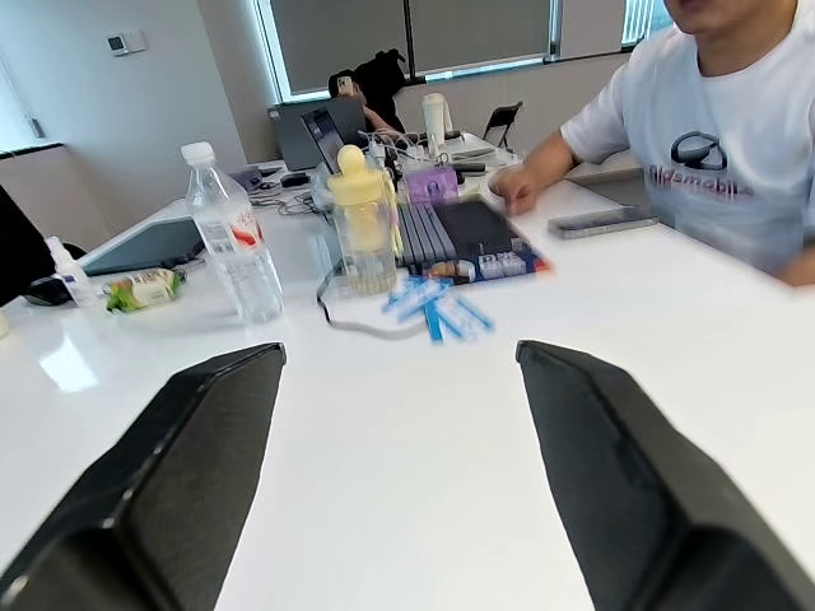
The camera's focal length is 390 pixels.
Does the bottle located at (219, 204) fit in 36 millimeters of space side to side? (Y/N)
N
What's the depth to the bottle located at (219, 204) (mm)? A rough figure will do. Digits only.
468
